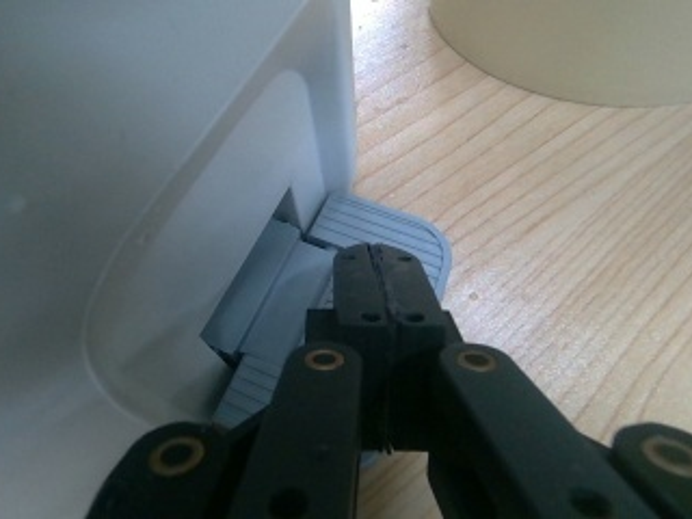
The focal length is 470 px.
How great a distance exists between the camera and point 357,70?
0.574 feet

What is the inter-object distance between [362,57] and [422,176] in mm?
60

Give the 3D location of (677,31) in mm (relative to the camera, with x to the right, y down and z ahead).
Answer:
(91, -63, 132)

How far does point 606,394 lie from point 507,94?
0.103m

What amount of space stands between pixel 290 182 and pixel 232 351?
4.1cm

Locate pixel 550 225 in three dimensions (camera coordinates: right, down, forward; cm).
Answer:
(5.9, -1.0, 13.9)

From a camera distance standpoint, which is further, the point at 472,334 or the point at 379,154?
the point at 379,154

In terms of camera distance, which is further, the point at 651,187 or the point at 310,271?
the point at 651,187

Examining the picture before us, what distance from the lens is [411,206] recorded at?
0.145 m

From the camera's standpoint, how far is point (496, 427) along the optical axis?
0.057m

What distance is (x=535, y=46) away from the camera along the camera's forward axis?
15.0 centimetres

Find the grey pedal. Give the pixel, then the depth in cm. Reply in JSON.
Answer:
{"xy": [392, 223], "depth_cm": 12.7}

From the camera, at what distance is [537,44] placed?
14.9 centimetres

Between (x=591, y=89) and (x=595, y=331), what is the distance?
0.081 meters

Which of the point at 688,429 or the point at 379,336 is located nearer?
the point at 379,336

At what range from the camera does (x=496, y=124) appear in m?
0.159

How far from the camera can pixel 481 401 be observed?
6.1cm

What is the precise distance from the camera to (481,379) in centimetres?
6.6
